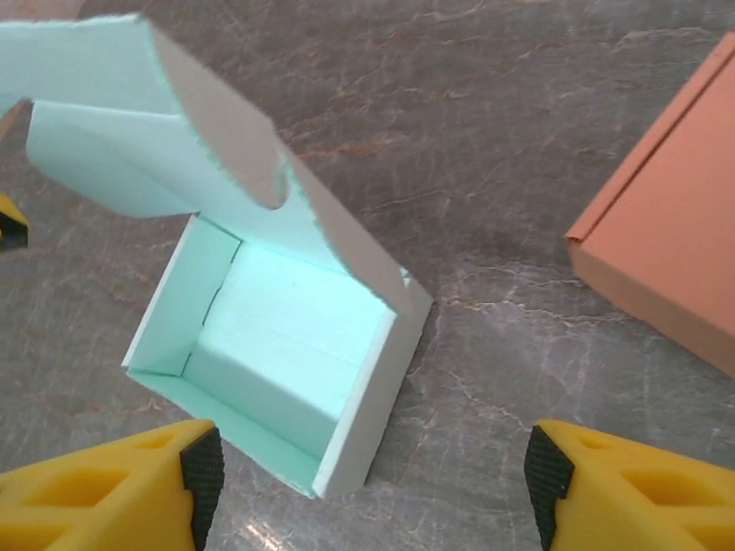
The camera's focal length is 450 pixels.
90 centimetres — is the surface at x=139, y=237 closer than that to the camera? yes
Need the closer of the surface at x=229, y=61 and the surface at x=632, y=93 to the camera. the surface at x=632, y=93
I'm trying to tell which is farther from the camera, the surface at x=481, y=526 or the surface at x=613, y=93. the surface at x=613, y=93
Roughly how far is the surface at x=573, y=152 from the surface at x=632, y=93 in the actual scene (cm)? 4.0 centimetres
